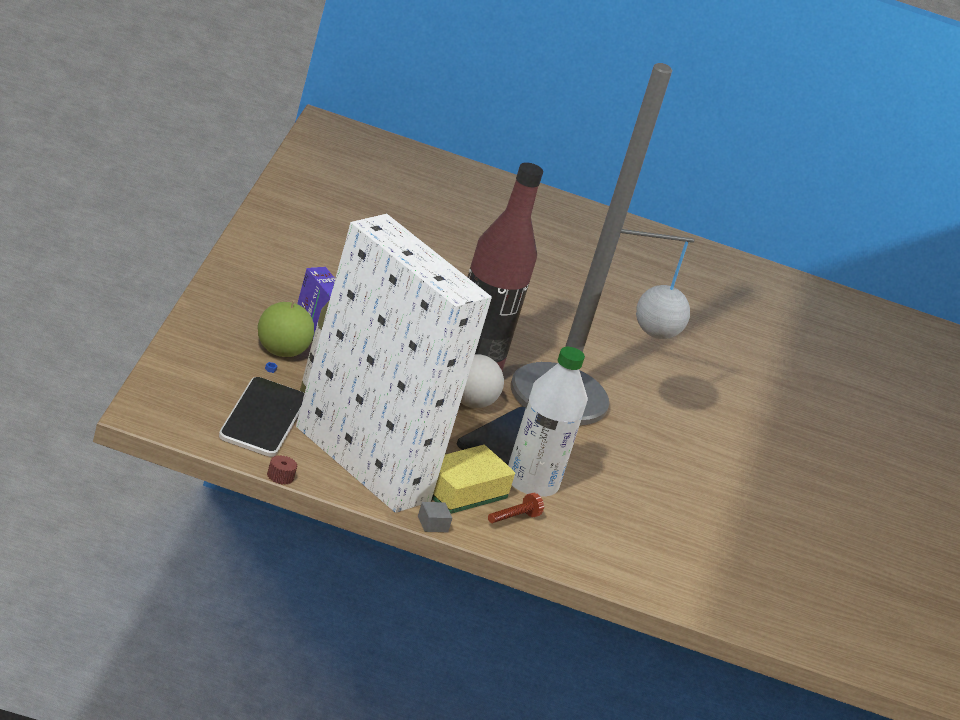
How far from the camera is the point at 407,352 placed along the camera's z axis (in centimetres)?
378.2

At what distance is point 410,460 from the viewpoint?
381.7 cm

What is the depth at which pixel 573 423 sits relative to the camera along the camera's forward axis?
12.847ft

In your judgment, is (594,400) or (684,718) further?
(684,718)

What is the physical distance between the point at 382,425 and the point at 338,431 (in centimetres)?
8.1

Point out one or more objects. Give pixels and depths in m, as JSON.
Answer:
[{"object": "gear", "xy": [282, 469], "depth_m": 3.837}, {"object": "phone", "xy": [262, 417], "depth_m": 3.940}]

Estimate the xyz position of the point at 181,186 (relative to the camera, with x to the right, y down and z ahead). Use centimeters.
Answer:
(-52.1, -30.3, 575.2)

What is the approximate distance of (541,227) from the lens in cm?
452.7

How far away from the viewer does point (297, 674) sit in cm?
467.2

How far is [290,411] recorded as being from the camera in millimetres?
3967

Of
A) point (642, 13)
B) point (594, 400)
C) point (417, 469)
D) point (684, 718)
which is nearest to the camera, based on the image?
point (417, 469)

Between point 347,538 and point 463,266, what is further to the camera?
point 347,538

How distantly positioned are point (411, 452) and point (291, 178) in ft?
2.50

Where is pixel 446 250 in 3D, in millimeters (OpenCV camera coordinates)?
(-45, -147, 4407)

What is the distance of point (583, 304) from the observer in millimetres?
4080

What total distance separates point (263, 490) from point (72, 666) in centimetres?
81.9

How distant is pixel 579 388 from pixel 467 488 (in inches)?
7.07

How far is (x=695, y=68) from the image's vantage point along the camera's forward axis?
177.23 inches
